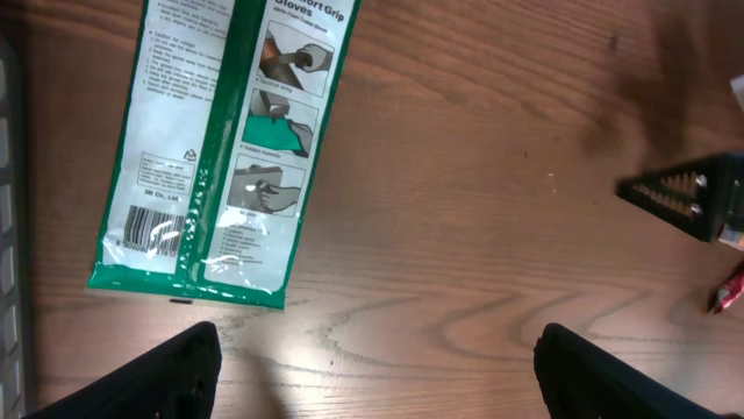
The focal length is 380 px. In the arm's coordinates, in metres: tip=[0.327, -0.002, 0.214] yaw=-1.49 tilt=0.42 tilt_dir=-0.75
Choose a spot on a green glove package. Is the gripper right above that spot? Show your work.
Green glove package: pixel (234, 87)
Spot straight below the gripper: (288, 207)
Offset right in the picture ~ -0.035 m
Offset up in the picture ~ 0.087 m
Picture right, in the arm's axes = (cos(yaw), sin(yaw)) = (cos(-1.49), sin(-1.49)) = (0.081, -0.997)
Picture up, in the arm's axes = (-sin(yaw), cos(yaw)) = (0.997, 0.081)
Move = offset right * picture right + offset up * picture up = -0.035 * (0.081, -0.997) + 0.087 * (0.997, 0.081) = (0.084, 0.042) m
Target = tip + move = (0.327, -0.002) + (0.084, 0.042) = (0.411, 0.040) m
Length of the move = sqrt(0.084**2 + 0.042**2) = 0.094 m
Lined up (within 0.02 m)? 0.094 >= 0.02, so no
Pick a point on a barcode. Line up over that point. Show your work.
Barcode: pixel (154, 227)
Spot straight below the gripper: (288, 207)
Offset right in the picture ~ -0.093 m
Offset up in the picture ~ -0.011 m
Picture right, in the arm's axes = (cos(yaw), sin(yaw)) = (cos(-1.49), sin(-1.49)) = (0.081, -0.997)
Picture up, in the arm's axes = (-sin(yaw), cos(yaw)) = (0.997, 0.081)
Move = offset right * picture right + offset up * picture up = -0.093 * (0.081, -0.997) + (-0.011) * (0.997, 0.081) = (-0.018, 0.092) m
Target = tip + move = (0.327, -0.002) + (-0.018, 0.092) = (0.309, 0.090) m
Length of the move = sqrt((-0.018)**2 + 0.092**2) = 0.094 m
Already lined up (within 0.02 m)? 0.094 >= 0.02, so no
